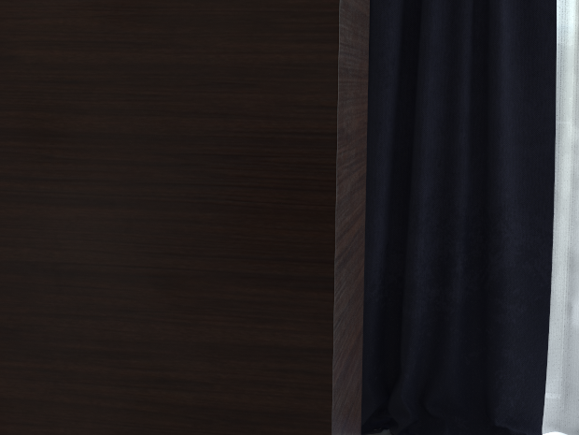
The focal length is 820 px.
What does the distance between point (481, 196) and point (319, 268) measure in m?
1.72

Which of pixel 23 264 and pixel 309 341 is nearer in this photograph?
pixel 309 341

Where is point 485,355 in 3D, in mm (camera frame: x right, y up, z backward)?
(765, -533, -3252)

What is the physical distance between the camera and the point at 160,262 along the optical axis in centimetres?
168

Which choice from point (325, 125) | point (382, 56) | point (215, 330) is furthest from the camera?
point (382, 56)

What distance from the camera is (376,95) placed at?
3.10 metres

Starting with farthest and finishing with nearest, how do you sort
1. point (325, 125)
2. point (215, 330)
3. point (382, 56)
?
point (382, 56) > point (215, 330) > point (325, 125)

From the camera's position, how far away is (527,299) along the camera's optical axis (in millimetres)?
3168

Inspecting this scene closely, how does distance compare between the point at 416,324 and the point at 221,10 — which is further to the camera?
the point at 416,324

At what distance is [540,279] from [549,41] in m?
0.90

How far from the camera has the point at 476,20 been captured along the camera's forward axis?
10.1ft

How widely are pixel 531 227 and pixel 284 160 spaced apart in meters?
1.80

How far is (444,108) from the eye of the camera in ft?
10.2

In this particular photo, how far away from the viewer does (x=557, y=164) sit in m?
3.10

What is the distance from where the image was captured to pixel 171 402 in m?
1.72

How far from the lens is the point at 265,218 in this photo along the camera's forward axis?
5.32 feet

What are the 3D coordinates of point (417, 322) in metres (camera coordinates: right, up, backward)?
(0.50, -0.40, -3.22)

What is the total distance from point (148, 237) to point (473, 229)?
1.83 m

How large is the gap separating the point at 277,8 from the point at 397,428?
7.15 ft

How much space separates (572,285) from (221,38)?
2.14 m

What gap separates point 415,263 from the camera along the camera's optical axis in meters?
3.17

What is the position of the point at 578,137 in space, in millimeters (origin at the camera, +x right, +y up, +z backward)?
(1116, 303, -3114)

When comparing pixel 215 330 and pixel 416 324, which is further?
pixel 416 324
